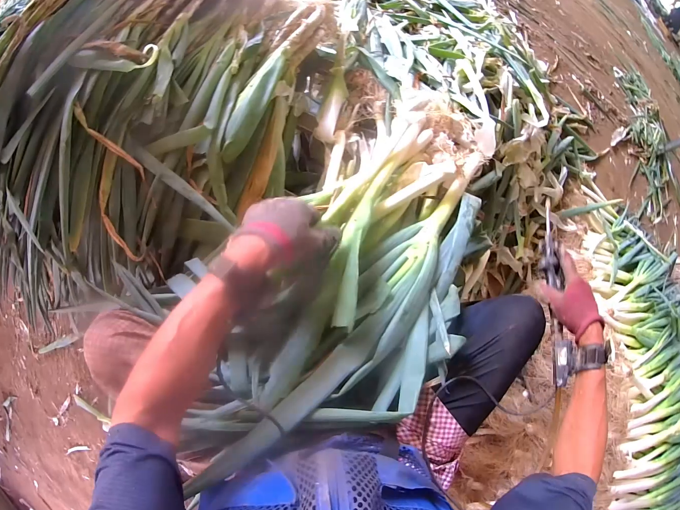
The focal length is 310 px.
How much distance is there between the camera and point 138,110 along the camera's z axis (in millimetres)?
387

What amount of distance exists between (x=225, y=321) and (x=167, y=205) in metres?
0.275

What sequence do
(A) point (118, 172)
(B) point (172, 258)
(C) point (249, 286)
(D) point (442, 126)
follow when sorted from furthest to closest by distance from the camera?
(D) point (442, 126)
(B) point (172, 258)
(A) point (118, 172)
(C) point (249, 286)

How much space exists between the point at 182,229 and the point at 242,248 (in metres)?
0.232

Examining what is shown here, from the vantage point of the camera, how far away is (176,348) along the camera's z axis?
0.241m

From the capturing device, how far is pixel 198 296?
27.8 cm

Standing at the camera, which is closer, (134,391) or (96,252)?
(134,391)

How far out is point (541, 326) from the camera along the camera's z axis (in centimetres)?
41.0

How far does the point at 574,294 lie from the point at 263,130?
585 mm

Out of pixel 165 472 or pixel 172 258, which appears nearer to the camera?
pixel 165 472

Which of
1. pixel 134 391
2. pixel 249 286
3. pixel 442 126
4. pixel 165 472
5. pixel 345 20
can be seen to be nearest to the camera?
pixel 165 472

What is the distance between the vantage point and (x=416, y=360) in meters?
0.411

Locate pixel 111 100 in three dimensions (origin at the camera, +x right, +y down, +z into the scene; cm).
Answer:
(-38.7, -26.8, 37.2)

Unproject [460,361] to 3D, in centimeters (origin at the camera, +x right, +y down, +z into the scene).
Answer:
(18.8, 16.2, 43.1)

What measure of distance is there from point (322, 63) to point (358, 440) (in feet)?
2.397

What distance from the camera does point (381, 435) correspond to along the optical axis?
1.231ft

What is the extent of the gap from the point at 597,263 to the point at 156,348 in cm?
109.7

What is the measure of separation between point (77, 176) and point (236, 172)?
281 mm

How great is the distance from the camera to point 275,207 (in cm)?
35.4

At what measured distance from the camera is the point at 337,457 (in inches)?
9.37

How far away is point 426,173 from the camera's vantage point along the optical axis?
0.510m

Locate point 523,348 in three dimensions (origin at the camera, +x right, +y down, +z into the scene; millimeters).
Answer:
(284, 143, 398)

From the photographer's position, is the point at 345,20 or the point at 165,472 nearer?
the point at 165,472
